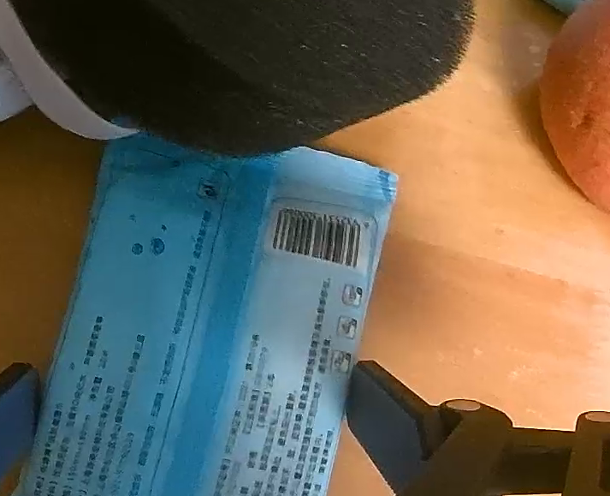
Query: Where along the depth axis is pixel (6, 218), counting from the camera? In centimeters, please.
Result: Somewhere near 16.0 centimeters.
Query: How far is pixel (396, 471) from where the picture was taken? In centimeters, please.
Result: About 11.5 centimeters from the camera.
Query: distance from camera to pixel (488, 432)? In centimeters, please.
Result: Its depth is about 9.8 centimeters.
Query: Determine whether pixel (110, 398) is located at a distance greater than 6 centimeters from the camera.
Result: yes
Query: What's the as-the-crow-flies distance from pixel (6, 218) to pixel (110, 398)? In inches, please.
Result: Roughly 2.4 inches.
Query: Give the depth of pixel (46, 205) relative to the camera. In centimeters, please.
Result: Somewhere near 16.3 centimeters.
